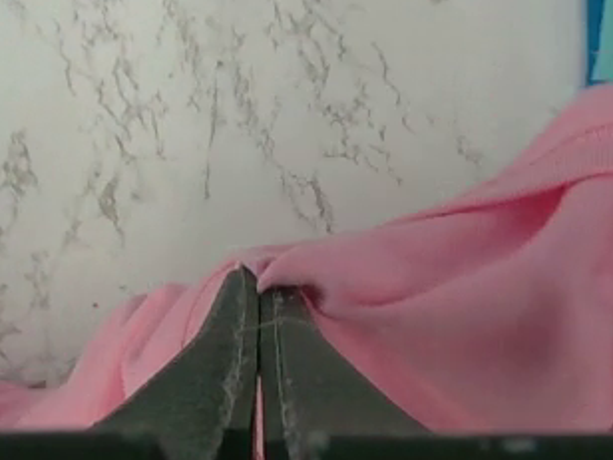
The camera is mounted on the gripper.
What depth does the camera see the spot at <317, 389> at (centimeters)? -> 9.1 centimeters.
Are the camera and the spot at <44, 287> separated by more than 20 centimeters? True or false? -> True.
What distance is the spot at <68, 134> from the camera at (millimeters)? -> 553 millimeters.
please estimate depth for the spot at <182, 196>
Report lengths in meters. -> 0.522 meters.
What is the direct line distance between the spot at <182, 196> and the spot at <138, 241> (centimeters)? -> 4.3 centimeters.
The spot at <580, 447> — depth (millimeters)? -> 35 millimeters.
